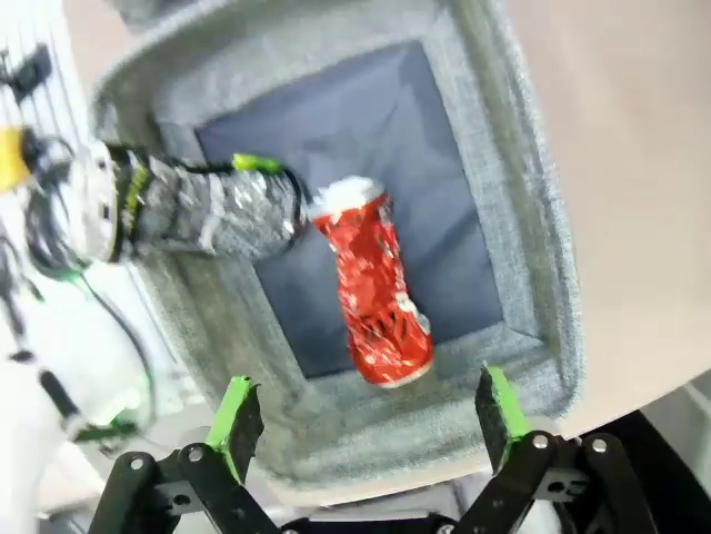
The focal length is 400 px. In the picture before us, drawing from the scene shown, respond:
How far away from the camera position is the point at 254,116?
0.250 meters

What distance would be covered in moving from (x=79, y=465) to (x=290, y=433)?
50.3 centimetres

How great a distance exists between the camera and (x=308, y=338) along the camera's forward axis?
297 mm

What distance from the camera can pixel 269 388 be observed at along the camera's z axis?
0.294 meters

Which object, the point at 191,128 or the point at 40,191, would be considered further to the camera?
the point at 40,191

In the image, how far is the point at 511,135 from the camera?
0.635 ft

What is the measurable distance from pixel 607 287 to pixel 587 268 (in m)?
0.027

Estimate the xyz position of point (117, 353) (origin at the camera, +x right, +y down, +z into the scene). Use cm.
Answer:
(-28.9, 9.5, 42.3)

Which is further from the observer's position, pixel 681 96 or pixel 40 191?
pixel 40 191

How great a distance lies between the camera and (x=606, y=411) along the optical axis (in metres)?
0.311

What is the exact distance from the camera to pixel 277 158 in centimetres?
25.9

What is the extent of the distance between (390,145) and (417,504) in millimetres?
1418

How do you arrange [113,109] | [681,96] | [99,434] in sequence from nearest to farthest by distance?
[113,109]
[681,96]
[99,434]

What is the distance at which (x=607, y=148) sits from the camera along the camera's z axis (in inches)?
9.67

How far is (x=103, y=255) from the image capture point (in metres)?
0.155

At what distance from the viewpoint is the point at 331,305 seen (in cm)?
28.8

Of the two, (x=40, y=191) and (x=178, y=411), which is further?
(x=178, y=411)

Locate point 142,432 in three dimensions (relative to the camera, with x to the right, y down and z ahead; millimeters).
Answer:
(-318, 235, 512)

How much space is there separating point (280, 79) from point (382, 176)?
93 millimetres

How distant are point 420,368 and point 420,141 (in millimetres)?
144

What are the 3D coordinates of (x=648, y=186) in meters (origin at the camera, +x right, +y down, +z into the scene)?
(0.228, -0.069, 0.250)

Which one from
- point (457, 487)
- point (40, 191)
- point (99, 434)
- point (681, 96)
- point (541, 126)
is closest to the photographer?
point (541, 126)

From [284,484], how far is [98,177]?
0.217 m
